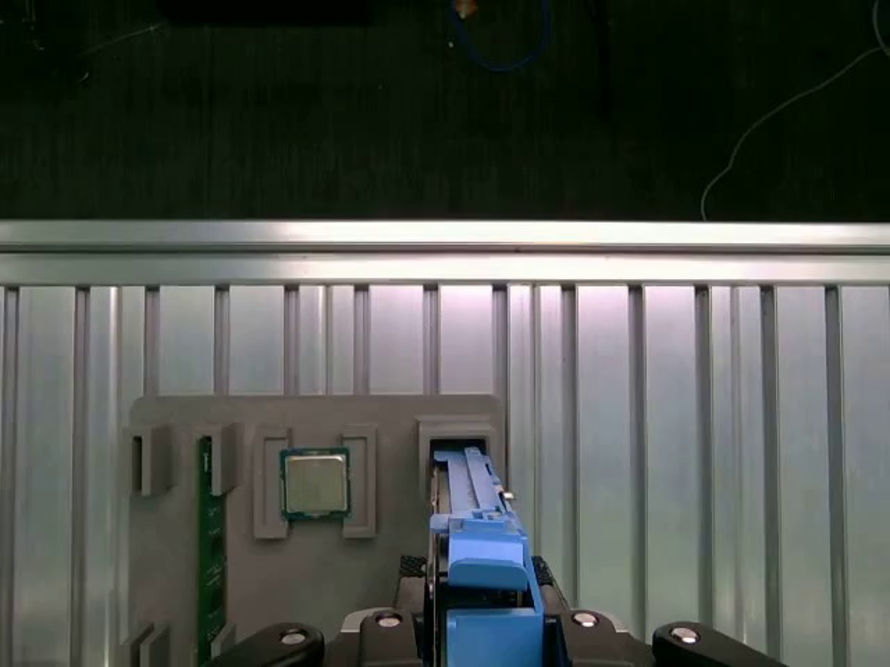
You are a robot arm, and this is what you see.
1. 1 cm wide hole, the small square chip at pixel (x=316, y=484) pass or not
No.
2. Which is closer: the disk at pixel (x=480, y=549), the green memory stick at pixel (x=213, y=544)?
The disk.
3. What's the z-distance of the fixture at pixel (x=383, y=418) from the camera?
30.3 cm.
4. What's the camera's distance to the small square chip at pixel (x=316, y=484)?
28.9 cm.
